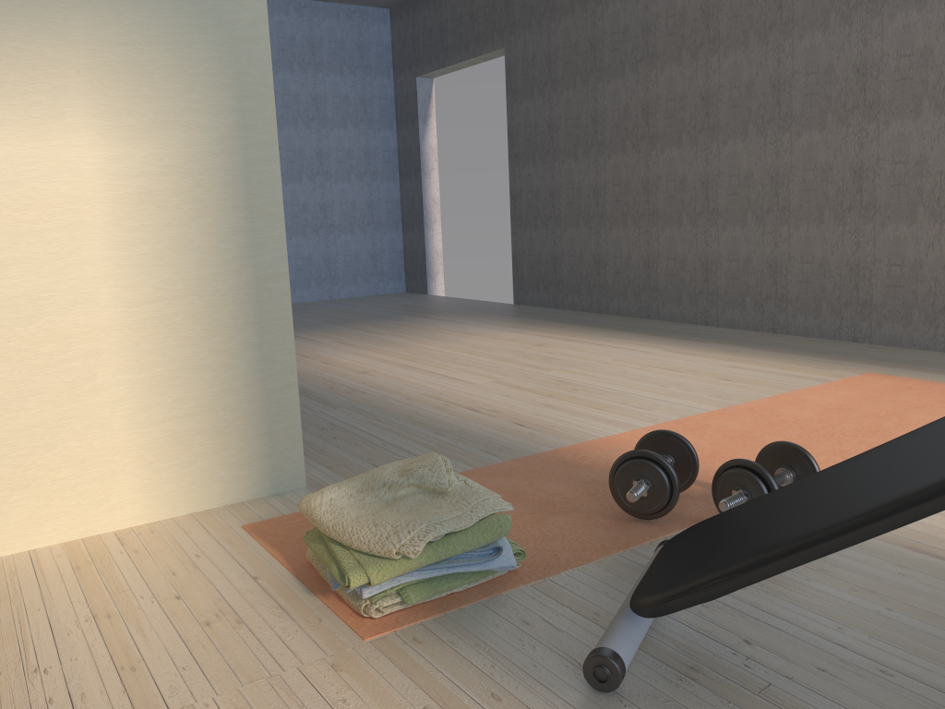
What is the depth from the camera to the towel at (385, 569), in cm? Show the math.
Opposite edges: (303, 541), (510, 525)
Actual size across the line of sight ≈ 44.3 cm
Size in pixels = √((510 - 303)² + (541 - 525)²) = 208 px
Focal length ≈ 820 px
Depth = focal length × actual size / size in pixels = 820 × 44.3 / 208 = 174.6 cm
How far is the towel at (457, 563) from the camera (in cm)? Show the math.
Opposite edges: (362, 598), (511, 549)
Actual size across the line of sight ≈ 34.0 cm
Size in pixels = √((511 - 362)² + (598 - 549)²) = 157 px
Depth = focal length × actual size / size in pixels = 820 × 34.0 / 157 = 177.6 cm
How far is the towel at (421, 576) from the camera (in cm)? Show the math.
Opposite edges: (307, 553), (526, 557)
Actual size across the line of sight ≈ 48.1 cm
Size in pixels = √((526 - 307)² + (557 - 553)²) = 219 px
Depth = focal length × actual size / size in pixels = 820 × 48.1 / 219 = 180.1 cm
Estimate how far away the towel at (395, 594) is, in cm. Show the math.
Opposite edges: (306, 554), (505, 574)
Actual size across the line of sight ≈ 44.0 cm
Size in pixels = √((505 - 306)² + (574 - 554)²) = 200 px
Depth = focal length × actual size / size in pixels = 820 × 44.0 / 200 = 180.4 cm
